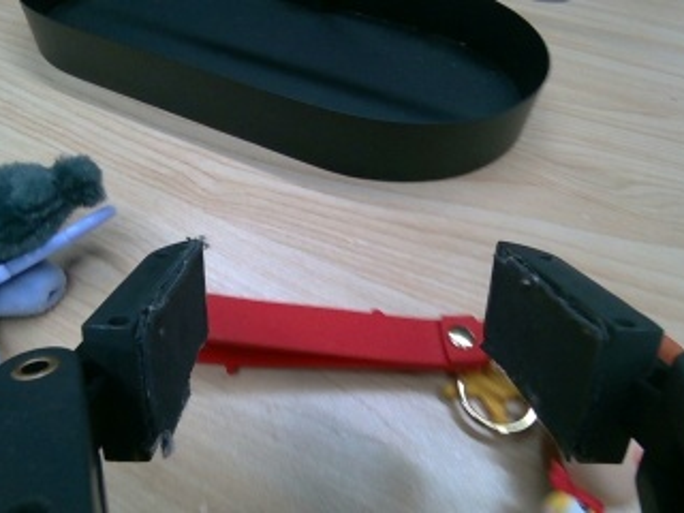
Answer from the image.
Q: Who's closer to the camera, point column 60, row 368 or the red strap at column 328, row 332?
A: Should be point column 60, row 368.
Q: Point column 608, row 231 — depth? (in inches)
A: It's 7.6 inches away.
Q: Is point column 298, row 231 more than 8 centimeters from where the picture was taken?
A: Yep.
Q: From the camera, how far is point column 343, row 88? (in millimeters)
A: Its depth is about 245 millimeters.
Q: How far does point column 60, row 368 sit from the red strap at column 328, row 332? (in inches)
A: Around 3.2 inches, point to point.
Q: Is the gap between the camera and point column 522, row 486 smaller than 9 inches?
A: Yep.
